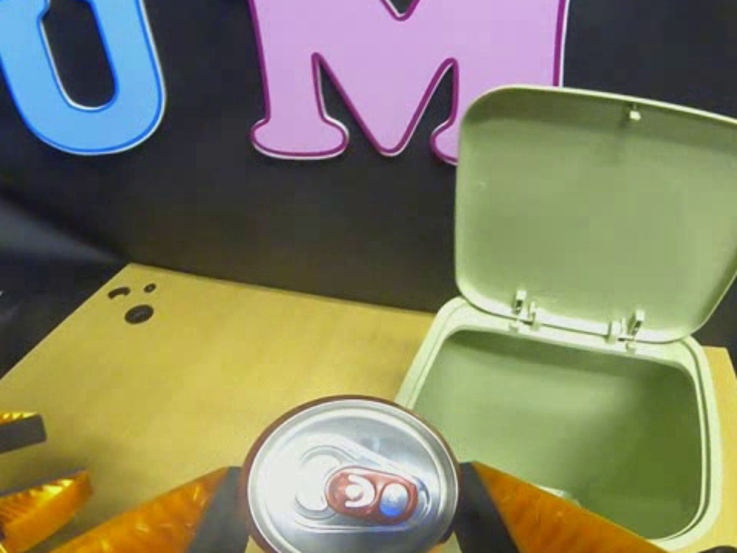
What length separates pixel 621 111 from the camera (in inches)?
8.71

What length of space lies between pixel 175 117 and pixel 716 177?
54.2cm

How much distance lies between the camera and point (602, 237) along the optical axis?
281 millimetres

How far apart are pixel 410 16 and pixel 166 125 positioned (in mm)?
328

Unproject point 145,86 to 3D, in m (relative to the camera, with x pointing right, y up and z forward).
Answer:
(-0.256, 0.250, 0.494)

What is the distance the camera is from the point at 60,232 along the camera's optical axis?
0.813m

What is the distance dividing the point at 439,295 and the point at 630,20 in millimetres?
479

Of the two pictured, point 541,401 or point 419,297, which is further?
point 419,297

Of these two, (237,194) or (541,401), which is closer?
(541,401)

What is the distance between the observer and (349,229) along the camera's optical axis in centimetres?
62.6

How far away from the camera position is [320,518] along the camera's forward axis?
0.120 m

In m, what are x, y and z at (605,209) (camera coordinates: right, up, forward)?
(0.140, 0.044, 0.267)

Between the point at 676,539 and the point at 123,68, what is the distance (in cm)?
68.3

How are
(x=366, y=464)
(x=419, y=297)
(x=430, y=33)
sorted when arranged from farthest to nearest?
(x=419, y=297)
(x=430, y=33)
(x=366, y=464)

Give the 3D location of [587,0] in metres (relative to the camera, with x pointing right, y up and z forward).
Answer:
(0.193, 0.268, 0.335)

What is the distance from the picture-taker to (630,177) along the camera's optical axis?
24.6 centimetres

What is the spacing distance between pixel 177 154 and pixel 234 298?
0.320m

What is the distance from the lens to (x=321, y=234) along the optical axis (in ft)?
2.123

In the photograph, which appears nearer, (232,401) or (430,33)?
(430,33)

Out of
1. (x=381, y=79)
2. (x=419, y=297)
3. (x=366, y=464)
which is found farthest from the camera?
(x=419, y=297)

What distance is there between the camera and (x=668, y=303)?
0.292 m

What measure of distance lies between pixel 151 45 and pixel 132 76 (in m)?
0.053

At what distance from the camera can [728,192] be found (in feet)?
0.731
